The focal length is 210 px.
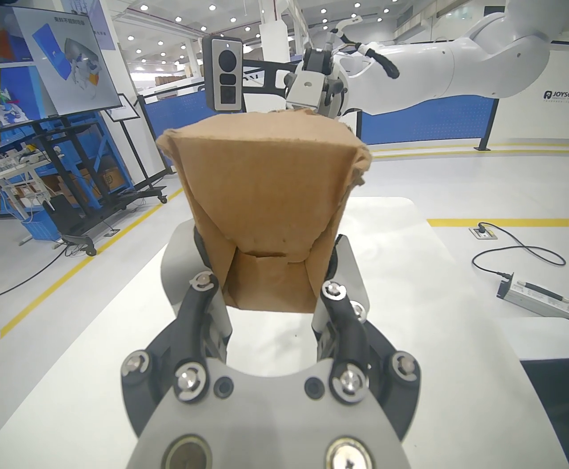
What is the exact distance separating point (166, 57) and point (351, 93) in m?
6.119

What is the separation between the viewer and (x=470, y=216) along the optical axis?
138.8 cm

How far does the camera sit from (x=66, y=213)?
5.804 ft

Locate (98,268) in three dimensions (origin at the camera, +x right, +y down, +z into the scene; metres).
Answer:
(-1.293, 0.227, 1.539)

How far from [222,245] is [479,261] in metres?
1.483

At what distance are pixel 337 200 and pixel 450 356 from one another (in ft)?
0.933

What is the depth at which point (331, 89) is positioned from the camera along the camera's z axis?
16.5 centimetres

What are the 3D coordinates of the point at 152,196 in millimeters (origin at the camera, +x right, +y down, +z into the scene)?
(-1524, -533, 2687)

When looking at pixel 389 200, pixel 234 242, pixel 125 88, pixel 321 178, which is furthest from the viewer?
pixel 125 88

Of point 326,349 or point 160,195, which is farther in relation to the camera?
point 160,195

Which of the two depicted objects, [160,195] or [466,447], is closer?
[466,447]

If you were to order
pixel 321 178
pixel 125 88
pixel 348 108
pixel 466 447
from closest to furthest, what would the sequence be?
1. pixel 321 178
2. pixel 466 447
3. pixel 348 108
4. pixel 125 88

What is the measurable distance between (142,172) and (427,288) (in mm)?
3501

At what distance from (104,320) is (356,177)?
0.431m

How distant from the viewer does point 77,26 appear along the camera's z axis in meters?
1.577

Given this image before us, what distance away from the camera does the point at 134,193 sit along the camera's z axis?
2356mm

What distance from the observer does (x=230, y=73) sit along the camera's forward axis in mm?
210

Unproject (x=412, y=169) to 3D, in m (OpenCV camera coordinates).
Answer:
(1.469, -0.716, 2.160)

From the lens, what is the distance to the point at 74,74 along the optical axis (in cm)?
162.5

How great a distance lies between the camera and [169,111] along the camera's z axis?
289.9 centimetres

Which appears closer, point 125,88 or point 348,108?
point 348,108

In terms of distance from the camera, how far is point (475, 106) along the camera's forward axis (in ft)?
6.920

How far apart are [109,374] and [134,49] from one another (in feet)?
19.380
